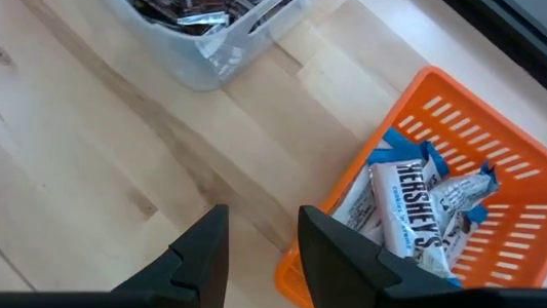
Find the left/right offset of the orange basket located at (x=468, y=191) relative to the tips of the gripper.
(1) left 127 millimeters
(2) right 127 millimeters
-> (2) right 127 millimeters
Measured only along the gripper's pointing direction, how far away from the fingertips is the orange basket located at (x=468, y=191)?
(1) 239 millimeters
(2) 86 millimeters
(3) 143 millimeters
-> (2) 86 millimeters
